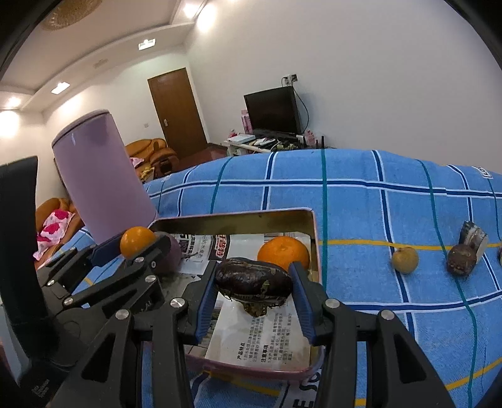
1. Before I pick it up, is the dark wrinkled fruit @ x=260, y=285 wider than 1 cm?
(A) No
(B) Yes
(B)
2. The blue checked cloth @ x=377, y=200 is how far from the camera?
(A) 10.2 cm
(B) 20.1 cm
(B)
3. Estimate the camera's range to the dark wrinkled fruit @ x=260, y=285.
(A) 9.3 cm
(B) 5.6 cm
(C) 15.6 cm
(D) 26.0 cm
(A)
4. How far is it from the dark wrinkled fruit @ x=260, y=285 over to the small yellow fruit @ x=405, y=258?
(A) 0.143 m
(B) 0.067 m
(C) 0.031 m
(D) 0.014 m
(A)
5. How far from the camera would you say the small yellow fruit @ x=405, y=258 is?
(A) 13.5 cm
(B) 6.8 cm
(A)
